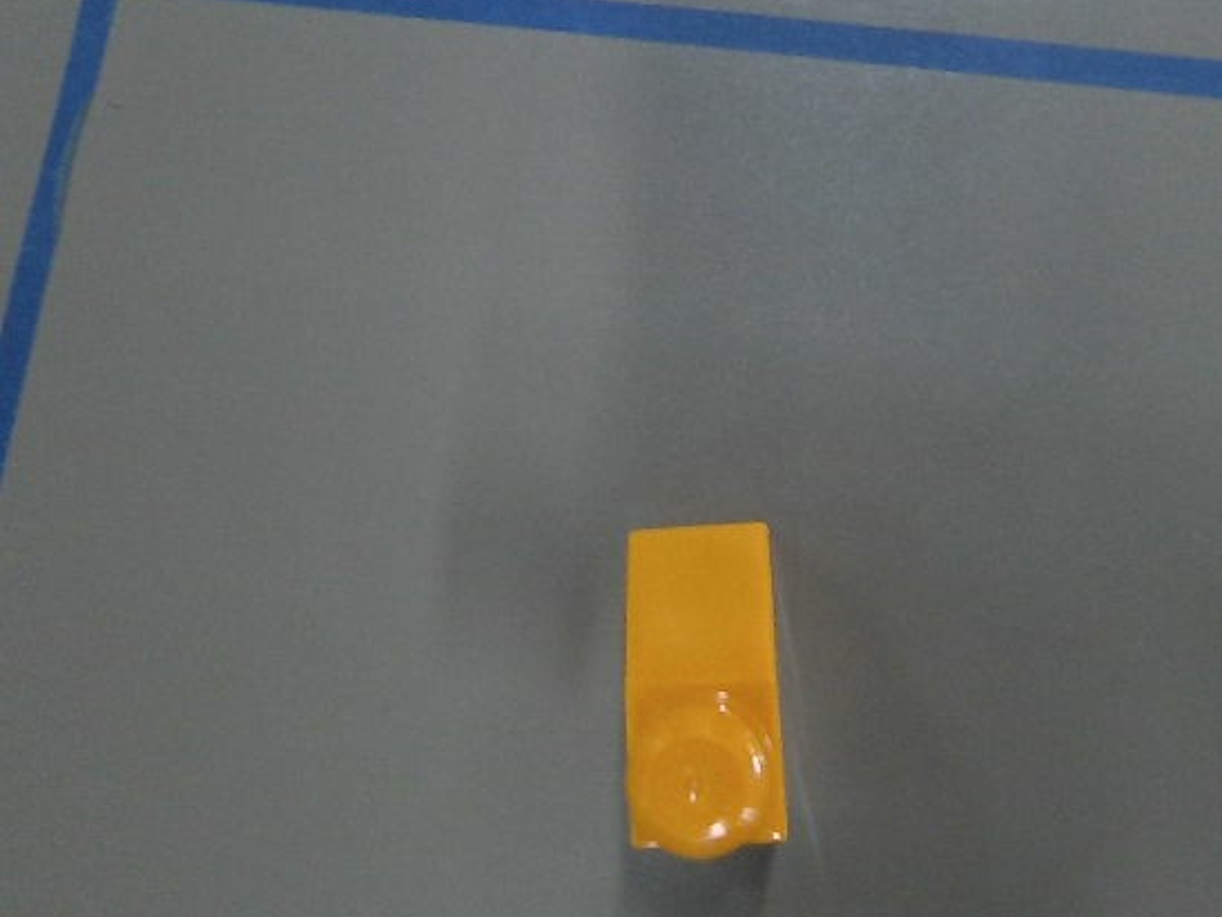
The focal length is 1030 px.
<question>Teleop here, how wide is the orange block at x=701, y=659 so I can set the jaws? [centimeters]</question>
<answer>3.0cm.</answer>
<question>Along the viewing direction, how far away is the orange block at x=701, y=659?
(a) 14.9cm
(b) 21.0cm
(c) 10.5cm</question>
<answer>b</answer>
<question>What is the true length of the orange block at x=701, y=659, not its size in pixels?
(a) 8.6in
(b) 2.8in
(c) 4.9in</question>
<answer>b</answer>
